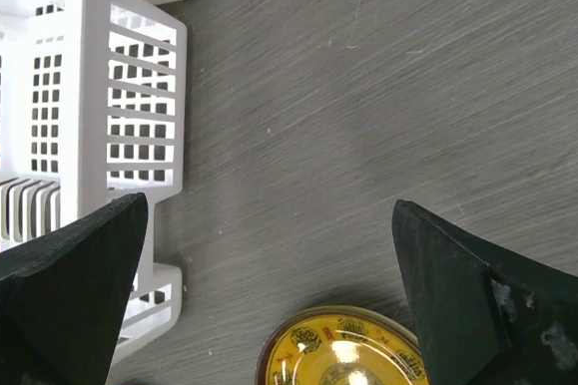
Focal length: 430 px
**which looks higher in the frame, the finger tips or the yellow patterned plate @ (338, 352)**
The finger tips

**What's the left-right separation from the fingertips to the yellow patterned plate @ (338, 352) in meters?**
Right: 0.050 m

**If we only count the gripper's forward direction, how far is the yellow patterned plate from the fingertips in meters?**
~0.007 m

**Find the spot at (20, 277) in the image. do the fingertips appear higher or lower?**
Higher

